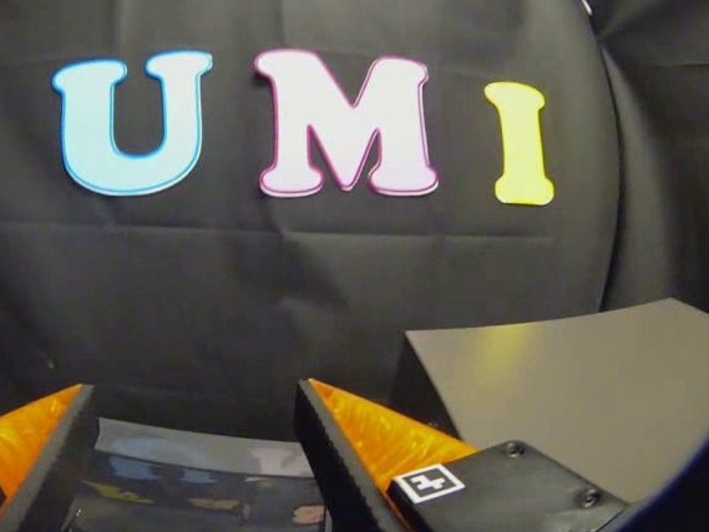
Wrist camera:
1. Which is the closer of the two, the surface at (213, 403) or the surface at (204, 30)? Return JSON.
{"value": "surface at (204, 30)"}
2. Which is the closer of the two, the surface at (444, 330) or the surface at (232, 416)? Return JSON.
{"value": "surface at (444, 330)"}
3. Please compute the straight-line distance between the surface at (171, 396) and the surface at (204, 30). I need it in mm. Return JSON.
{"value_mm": 885}
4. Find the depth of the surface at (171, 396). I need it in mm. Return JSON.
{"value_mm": 760}
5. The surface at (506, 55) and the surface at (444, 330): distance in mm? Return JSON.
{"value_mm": 804}
